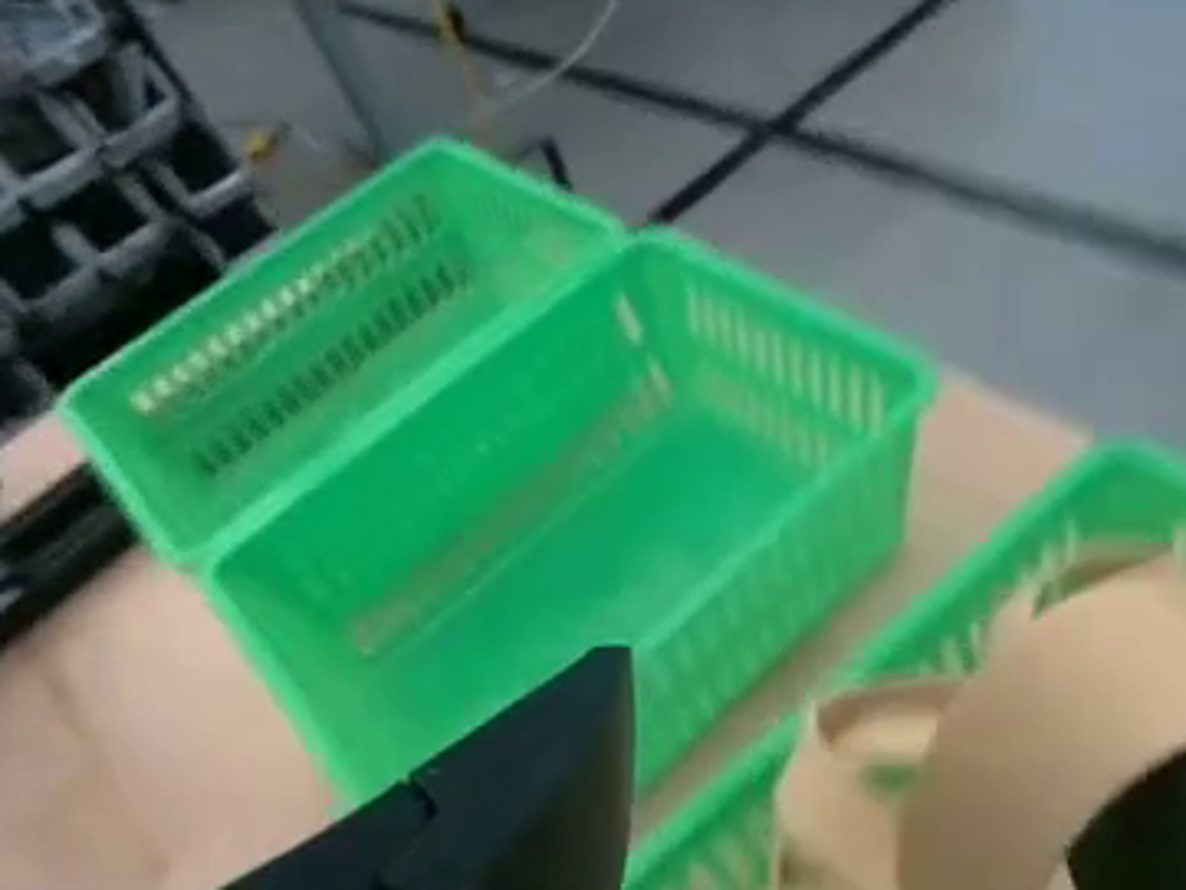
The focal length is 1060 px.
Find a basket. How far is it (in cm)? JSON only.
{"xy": [402, 277], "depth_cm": 37.0}
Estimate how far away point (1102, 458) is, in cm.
21.6
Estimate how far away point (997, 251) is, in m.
1.768
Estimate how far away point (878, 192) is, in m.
1.958
